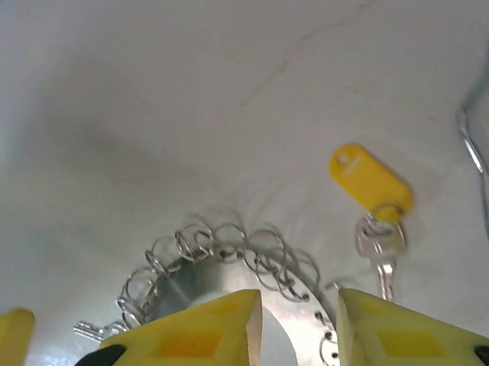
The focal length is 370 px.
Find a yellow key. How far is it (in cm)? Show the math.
Location: (371, 182)
Opposite edges: (337, 150), (405, 214)
Apparent span = √((405 - 337)² + (214 - 150)²) = 93 px
Physical span ≈ 4.8 cm
Distance = focal length × physical span / apparent span = 370 × 4.8 / 93 = 19.1 cm
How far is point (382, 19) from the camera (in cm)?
18.5
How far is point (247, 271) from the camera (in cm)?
21.5
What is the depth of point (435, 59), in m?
0.177
